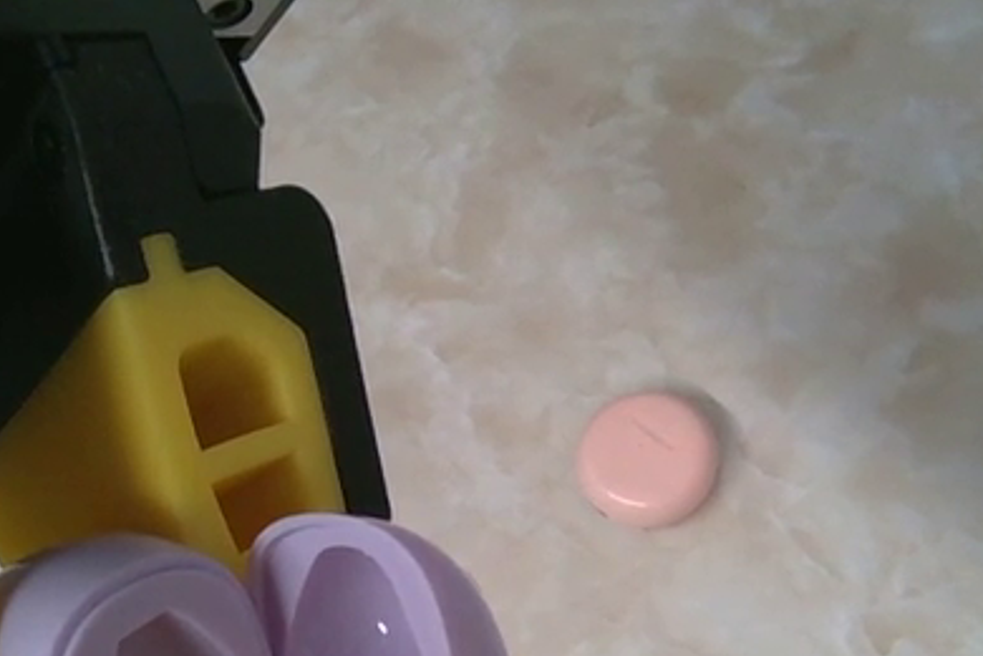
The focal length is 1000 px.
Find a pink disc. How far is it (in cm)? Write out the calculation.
Location: (646, 455)
Opposite edges: (578, 460), (717, 460)
Size in the image = 717 - 578 = 139 px
Physical size ≈ 4.7 cm
Distance from the camera = focal length * physical size / size in the image = 1000 * 4.7 / 139 = 33.8 cm
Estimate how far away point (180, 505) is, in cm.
8.9
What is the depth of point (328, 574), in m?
0.088
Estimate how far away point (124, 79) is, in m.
0.086
